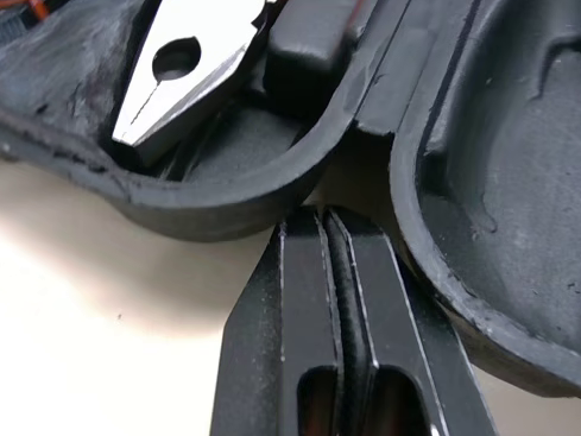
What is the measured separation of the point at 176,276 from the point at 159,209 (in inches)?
1.23

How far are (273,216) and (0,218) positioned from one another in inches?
2.65

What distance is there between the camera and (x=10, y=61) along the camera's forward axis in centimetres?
9.2

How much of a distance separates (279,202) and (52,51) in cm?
5.5

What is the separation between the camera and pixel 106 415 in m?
0.091

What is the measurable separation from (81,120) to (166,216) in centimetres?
2.4

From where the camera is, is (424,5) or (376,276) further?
(424,5)

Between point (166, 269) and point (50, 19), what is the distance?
5.8 centimetres

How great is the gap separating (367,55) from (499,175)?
0.129ft

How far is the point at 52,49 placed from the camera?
9.2 cm

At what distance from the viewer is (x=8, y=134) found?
85 millimetres

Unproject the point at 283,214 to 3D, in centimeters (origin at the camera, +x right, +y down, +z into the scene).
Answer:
(-0.1, -0.1, 8.7)

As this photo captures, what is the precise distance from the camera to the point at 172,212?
0.076 m

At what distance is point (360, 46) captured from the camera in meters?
0.089

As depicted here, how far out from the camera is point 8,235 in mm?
105

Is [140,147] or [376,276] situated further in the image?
[140,147]

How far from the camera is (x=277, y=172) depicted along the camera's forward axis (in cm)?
7.8

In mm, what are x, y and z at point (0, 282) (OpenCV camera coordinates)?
(-63, 14, 101)

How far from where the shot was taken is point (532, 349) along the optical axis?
62mm

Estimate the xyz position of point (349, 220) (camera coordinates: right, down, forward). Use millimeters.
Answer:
(10, 0, 82)
